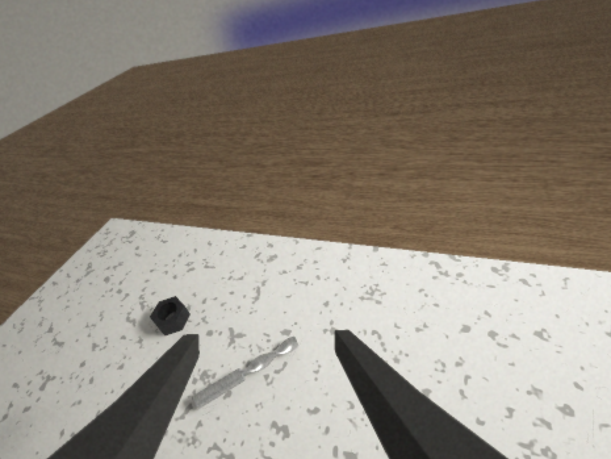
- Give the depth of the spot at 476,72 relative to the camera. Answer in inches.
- The spot at 476,72 sits about 95.7 in away.
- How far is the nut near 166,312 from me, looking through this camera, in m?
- It's about 0.316 m away.
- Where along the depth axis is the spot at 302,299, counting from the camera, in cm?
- Looks like 31.6 cm.
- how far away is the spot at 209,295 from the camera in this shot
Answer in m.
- Somewhere near 0.334 m.
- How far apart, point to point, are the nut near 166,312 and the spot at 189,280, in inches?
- About 1.9 in, straight-line.
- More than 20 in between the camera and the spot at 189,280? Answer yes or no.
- no
